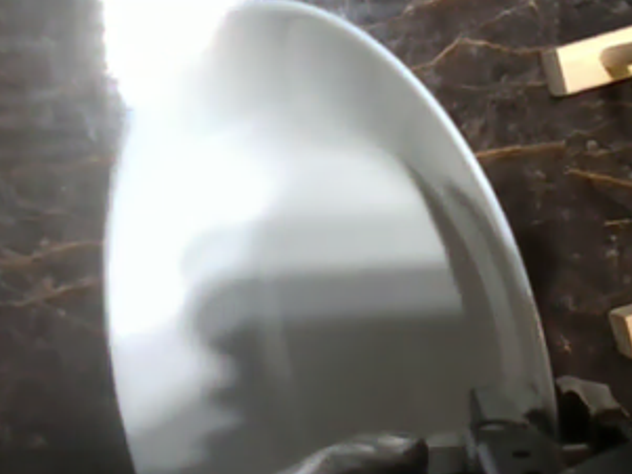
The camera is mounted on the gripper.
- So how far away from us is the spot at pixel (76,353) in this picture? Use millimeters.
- 382 mm.
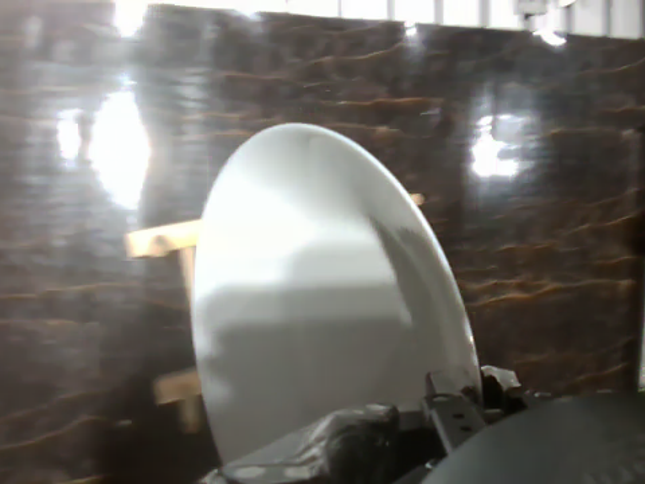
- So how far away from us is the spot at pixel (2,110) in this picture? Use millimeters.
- 455 mm.
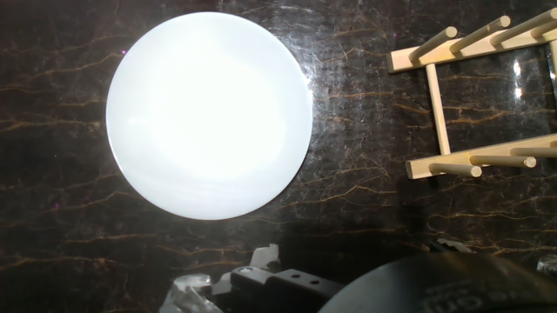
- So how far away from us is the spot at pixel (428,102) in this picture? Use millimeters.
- 421 mm.
